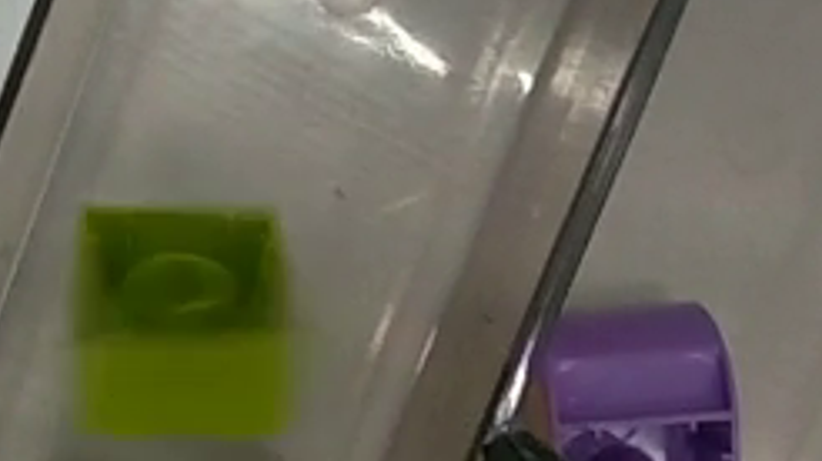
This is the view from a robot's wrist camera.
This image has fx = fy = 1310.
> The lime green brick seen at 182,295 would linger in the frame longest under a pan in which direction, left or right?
left
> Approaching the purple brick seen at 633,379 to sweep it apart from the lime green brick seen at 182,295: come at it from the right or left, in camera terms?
left
